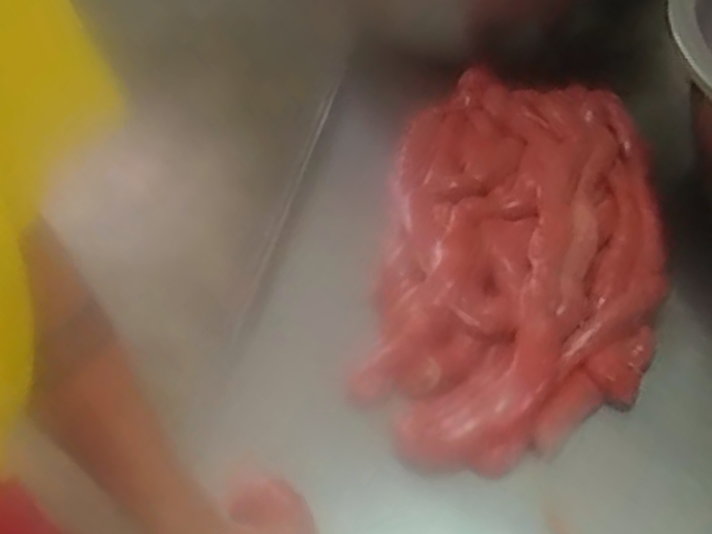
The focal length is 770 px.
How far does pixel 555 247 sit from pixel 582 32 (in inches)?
14.58

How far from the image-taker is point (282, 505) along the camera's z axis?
589mm

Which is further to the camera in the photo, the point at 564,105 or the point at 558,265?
the point at 564,105

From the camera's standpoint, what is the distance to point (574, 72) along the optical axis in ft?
3.438

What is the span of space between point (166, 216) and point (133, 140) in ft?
0.896

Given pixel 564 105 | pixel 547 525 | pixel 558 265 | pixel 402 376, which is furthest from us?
pixel 564 105

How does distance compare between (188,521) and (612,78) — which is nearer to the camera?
(188,521)

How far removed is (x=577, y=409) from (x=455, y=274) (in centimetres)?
17.0

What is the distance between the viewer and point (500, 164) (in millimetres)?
875

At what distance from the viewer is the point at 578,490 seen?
62.9 cm

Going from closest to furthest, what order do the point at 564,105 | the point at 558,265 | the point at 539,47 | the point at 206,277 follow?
1. the point at 558,265
2. the point at 564,105
3. the point at 539,47
4. the point at 206,277

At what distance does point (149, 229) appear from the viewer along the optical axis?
2.271m

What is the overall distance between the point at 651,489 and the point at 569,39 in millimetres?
628

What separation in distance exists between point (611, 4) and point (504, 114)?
0.185 metres

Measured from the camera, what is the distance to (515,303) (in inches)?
29.16

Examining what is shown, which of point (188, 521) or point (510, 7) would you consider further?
point (510, 7)

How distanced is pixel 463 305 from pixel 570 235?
148mm

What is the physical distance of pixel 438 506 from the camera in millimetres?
613

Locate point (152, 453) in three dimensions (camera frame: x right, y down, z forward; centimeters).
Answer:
(-13.7, 12.5, 51.8)

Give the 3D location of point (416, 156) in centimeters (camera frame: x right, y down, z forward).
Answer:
(7.2, -13.1, 91.6)

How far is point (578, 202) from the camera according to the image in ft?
2.670

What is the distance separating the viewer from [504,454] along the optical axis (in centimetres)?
65.0

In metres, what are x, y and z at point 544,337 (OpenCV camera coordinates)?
(0.176, 0.066, 0.724)
